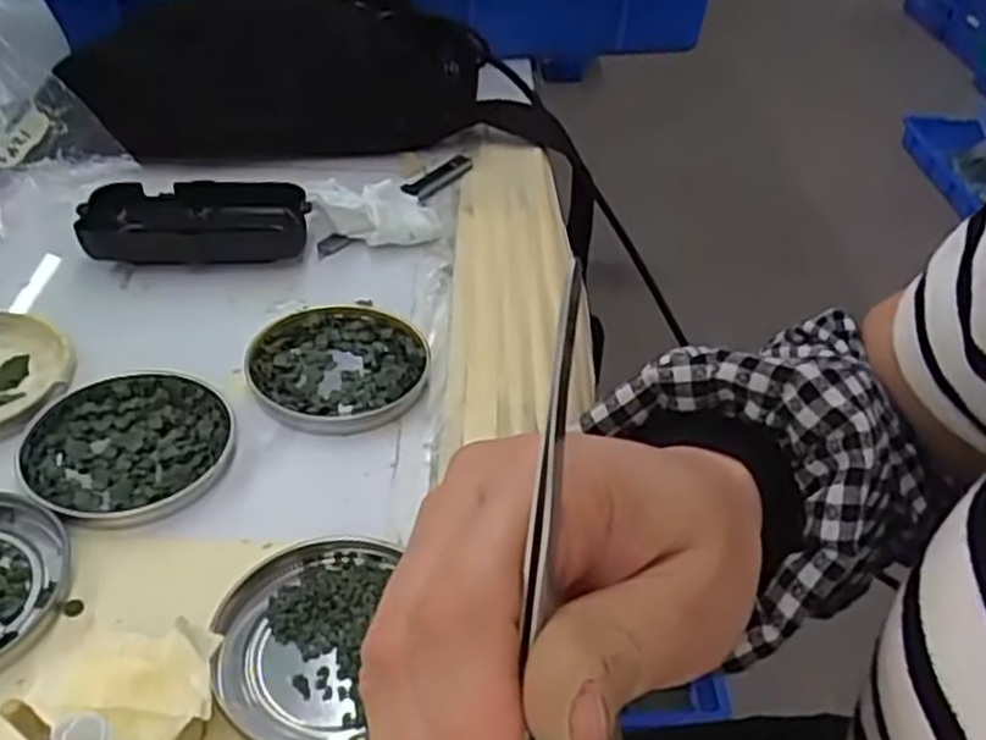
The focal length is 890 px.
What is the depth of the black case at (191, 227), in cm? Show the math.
Opposite edges: (73, 222), (306, 222)
Physical size ≈ 12.1 cm
Apparent size = 306 - 73 = 233 px
Distance = focal length · physical size / apparent size = 890 · 12.1 / 233 = 46.2 cm
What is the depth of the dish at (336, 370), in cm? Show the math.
Opposite edges: (243, 367), (428, 367)
Physical size ≈ 8.3 cm
Apparent size = 428 - 243 = 185 px
Distance = focal length · physical size / apparent size = 890 · 8.3 / 185 = 39.9 cm
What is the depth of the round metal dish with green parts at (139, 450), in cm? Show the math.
Opposite edges: (16, 475), (235, 426)
Physical size ≈ 8.9 cm
Apparent size = √((235 - 16)² + (475 - 426)²) = 224 px
Distance = focal length · physical size / apparent size = 890 · 8.9 / 224 = 35.4 cm
